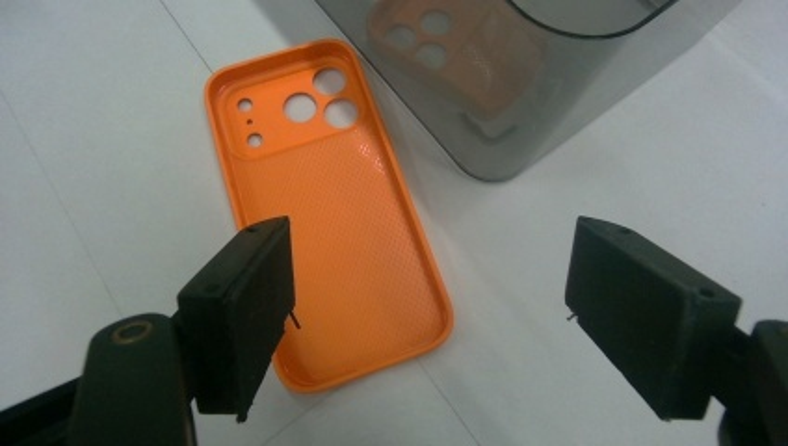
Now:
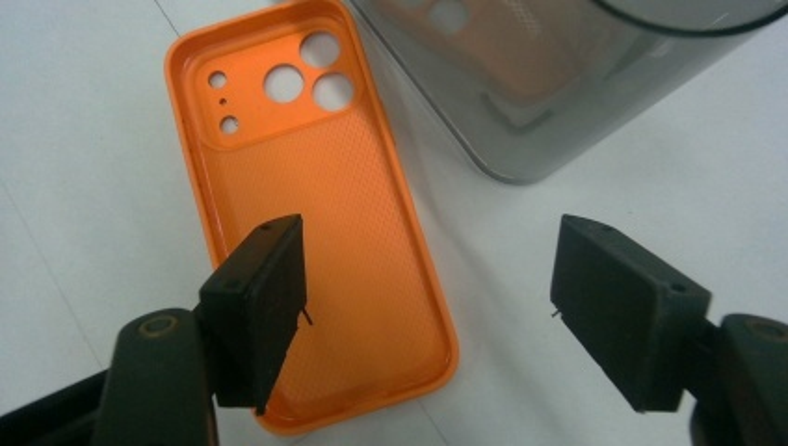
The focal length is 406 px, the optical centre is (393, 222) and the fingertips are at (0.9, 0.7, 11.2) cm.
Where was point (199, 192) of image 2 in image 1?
[232, 192]
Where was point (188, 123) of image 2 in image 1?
[221, 138]
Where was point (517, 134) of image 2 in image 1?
[491, 144]
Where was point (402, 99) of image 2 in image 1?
[397, 119]
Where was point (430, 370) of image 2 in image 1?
[429, 335]
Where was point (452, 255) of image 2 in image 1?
[444, 242]
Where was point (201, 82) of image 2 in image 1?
[231, 107]
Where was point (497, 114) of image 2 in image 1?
[473, 129]
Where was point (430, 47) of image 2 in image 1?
[420, 75]
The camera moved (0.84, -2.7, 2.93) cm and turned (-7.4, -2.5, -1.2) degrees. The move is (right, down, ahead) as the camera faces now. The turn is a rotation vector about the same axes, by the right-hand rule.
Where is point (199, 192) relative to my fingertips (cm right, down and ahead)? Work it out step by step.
In image 1: (232, 192)
Lens distortion: small
With the camera's turn undone = (232, 192) rotated by (7.4, 2.5, 1.2) degrees = (251, 136)
Shift in y = 136 − 192 = -56 px
Pixels from centre = 136 − 222 = -86 px
Depth = (focal length × move down − pixels from centre × move ahead) ÷ shift = (406 × (-2.7) − (-86) × 2.93) ÷ (-56) = (-1096.2 − (-251.98)) ÷ (-56) = -844.22 ÷ (-56) = 15.1 cm
Right of the camera = (x − centre x) × depth ÷ focal length = (199 − 393) × 15.1 ÷ 406 = -7.2 cm
Down from the camera = (y − centre y) × depth ÷ focal length = (192 − 222) × 15.1 ÷ 406 = -1.1 cm
From the fingertips = (right, down, depth) − fingertips = (-7.2, -1.1, 15.1) − (0.9, 0.7, 11.2) = (-8.1, -1.8, 3.9) cm
Between the fingers? no
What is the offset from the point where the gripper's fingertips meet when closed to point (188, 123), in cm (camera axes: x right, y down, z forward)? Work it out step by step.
In image 1: (221, 138)
Lens distortion: small
With the camera's turn undone = (221, 138) rotated by (7.4, 2.5, 1.2) degrees = (238, 80)
Shift in x = 238 − 188 = 50 px
Pixels from centre = 238 − 393 = -155 px
Depth = (focal length × move right − pixels from centre × move ahead) ÷ shift = (406 × 0.84 − (-155) × 2.93) ÷ 50 = (341.04 − (-454.15)) ÷ 50 = 795.19 ÷ 50 = 15.9 cm
Right of the camera = (x − centre x) × depth ÷ focal length = (188 − 393) × 15.9 ÷ 406 = -8.0 cm
Down from the camera = (y − centre y) × depth ÷ focal length = (123 − 222) × 15.9 ÷ 406 = -3.9 cm
From the fingertips = (right, down, depth) − fingertips = (-8.0, -3.9, 15.9) − (0.9, 0.7, 11.2) = (-8.9, -4.6, 4.7) cm
Between the fingers? no
